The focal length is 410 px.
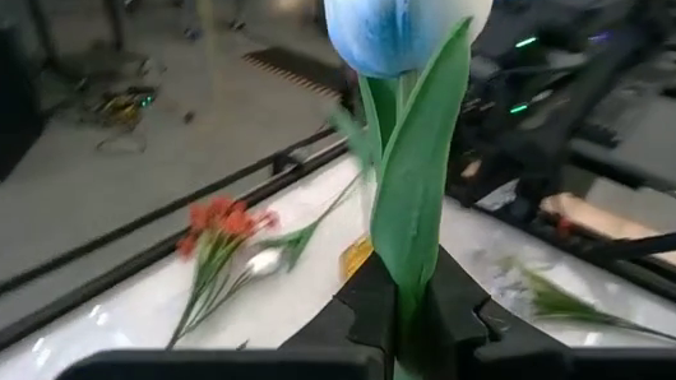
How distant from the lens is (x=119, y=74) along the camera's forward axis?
3.245 metres

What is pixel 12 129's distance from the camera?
7.432 ft

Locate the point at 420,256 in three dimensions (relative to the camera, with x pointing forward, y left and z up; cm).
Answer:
(8.7, -1.8, -1.4)

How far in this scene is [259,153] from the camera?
252.9 centimetres

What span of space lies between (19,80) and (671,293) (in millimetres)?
2918

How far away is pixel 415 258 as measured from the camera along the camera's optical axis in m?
0.087

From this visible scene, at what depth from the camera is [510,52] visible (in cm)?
43.4

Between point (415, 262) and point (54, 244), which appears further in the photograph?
point (54, 244)

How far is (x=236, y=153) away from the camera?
8.246ft

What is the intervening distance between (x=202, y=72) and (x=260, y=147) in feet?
4.418

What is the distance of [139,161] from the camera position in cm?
237.9

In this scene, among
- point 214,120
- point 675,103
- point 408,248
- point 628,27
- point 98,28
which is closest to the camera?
point 408,248

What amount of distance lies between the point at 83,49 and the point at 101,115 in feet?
3.715

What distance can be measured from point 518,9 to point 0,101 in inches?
102.24

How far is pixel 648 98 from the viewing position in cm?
107.0

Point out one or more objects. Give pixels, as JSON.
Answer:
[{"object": "blossom", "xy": [410, 10]}]

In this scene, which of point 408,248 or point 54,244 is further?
point 54,244

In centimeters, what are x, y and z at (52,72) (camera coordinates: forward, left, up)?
(317.8, 211.5, 87.7)
